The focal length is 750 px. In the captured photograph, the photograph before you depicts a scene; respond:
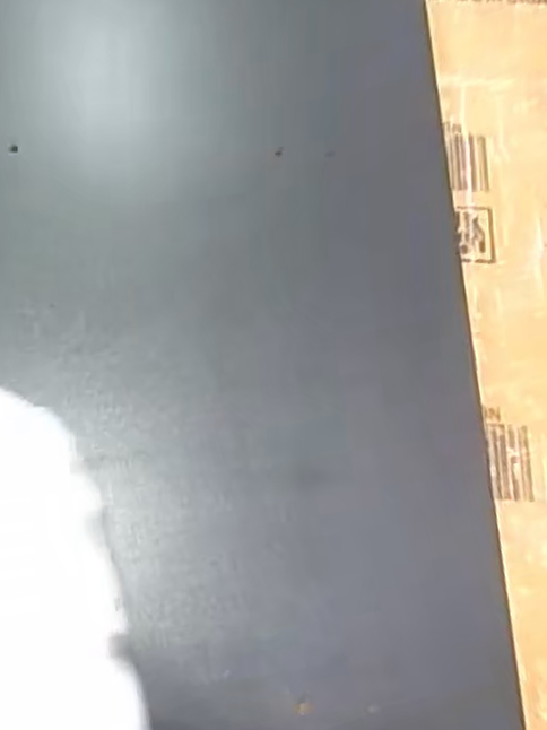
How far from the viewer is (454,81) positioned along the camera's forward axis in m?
0.499

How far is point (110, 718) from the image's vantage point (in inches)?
13.11

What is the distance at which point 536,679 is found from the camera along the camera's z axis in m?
0.384

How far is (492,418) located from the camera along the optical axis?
432mm

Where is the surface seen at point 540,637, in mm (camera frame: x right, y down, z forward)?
(131, 136, 390)

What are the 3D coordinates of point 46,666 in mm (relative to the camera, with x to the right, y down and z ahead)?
(-102, 135, 331)

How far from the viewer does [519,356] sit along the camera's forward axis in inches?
17.50

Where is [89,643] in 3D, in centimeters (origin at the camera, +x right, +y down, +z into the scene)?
(-8.4, 12.7, 33.8)

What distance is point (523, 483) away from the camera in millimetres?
421

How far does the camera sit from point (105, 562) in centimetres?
35.0

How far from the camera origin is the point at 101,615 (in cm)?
34.2

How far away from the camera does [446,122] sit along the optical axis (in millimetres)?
489
